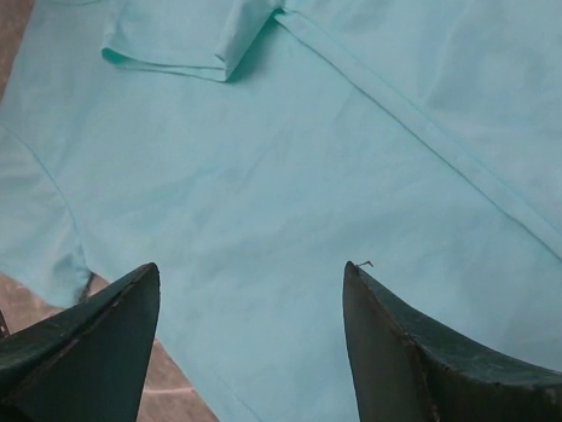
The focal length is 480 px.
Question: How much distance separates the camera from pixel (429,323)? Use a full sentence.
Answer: Looking through the camera, pixel (429,323) is about 0.097 metres away.

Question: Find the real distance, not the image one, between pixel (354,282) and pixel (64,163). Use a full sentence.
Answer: The segment joining pixel (354,282) and pixel (64,163) has a length of 0.348 metres.

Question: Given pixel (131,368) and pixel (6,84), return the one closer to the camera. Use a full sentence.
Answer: Looking at pixel (131,368) and pixel (6,84), what sits nearer the lens is pixel (131,368).

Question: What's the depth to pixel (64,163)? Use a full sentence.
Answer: The z-distance from the camera to pixel (64,163) is 0.402 metres.

